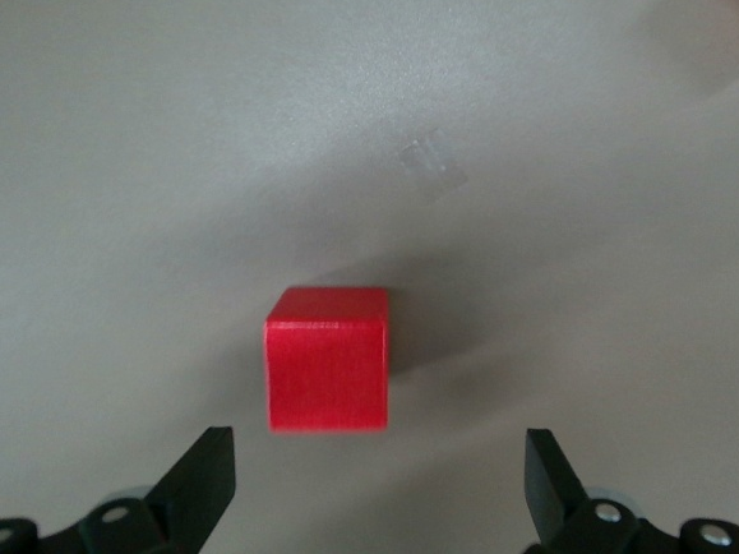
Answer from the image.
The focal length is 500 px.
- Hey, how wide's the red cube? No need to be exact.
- 0.05 m.
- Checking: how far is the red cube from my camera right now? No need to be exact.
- 0.20 m.
